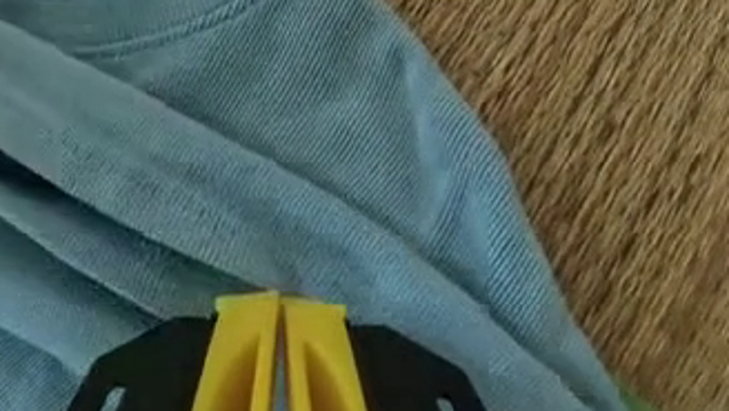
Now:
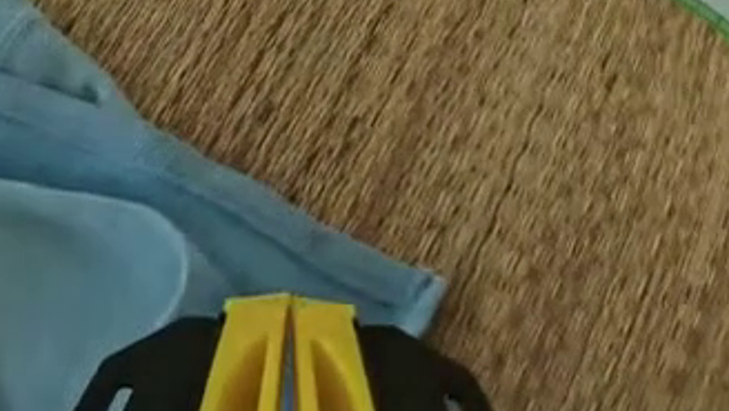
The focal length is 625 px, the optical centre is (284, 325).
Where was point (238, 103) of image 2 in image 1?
[576, 113]
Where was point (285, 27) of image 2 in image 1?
[624, 33]
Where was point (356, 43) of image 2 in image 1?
[696, 70]
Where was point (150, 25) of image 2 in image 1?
out of view
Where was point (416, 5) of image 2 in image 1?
out of view
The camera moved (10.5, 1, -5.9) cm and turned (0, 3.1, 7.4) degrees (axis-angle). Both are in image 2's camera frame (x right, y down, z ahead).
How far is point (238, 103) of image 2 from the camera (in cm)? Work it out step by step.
Same point in image 1: (576, 113)
Lens distortion: too large to triangulate
Depth ~ 27.3 cm
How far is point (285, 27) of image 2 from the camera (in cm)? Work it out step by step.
Same point in image 1: (624, 33)
Lens distortion: too large to triangulate
Depth ~ 27.5 cm
